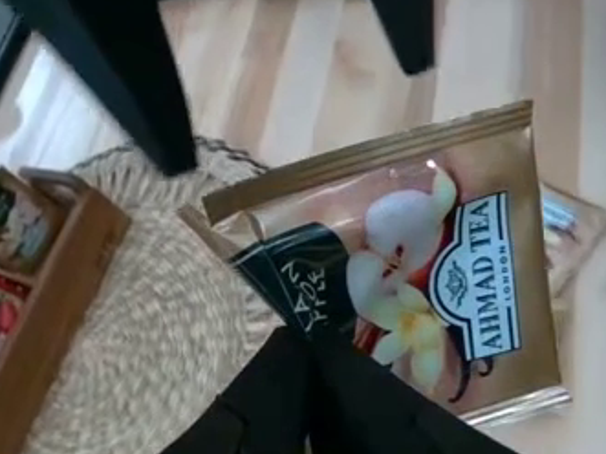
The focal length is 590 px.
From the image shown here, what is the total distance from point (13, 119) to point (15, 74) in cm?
7.5

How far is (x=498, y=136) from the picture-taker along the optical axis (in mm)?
116

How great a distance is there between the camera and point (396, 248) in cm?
11.2

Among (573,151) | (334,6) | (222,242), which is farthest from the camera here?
(334,6)

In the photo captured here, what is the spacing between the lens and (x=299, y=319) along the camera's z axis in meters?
0.107

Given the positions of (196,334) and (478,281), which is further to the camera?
(196,334)

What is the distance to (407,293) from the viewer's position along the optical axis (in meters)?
0.115

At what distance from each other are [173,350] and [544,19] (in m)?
0.338

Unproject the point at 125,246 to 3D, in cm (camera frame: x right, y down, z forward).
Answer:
(-14.1, 1.5, 45.9)

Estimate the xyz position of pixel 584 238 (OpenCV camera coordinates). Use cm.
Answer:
(15.3, 0.7, 33.6)

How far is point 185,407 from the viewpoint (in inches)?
14.72

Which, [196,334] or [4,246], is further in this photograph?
[4,246]

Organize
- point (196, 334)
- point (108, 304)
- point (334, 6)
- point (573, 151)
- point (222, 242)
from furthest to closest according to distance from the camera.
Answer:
point (334, 6) > point (108, 304) > point (196, 334) > point (573, 151) > point (222, 242)

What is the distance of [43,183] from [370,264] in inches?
15.76

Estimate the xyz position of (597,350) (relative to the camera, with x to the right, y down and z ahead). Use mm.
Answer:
(148, 63, 309)

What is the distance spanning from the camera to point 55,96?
0.604 meters

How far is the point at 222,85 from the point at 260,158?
0.320ft

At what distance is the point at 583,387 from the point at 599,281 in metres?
0.058

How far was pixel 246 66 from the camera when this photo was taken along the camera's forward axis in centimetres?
51.2

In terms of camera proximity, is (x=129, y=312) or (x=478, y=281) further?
(x=129, y=312)

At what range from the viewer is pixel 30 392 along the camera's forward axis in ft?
1.327

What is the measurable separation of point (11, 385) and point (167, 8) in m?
0.397

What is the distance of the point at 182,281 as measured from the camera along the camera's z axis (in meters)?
0.421
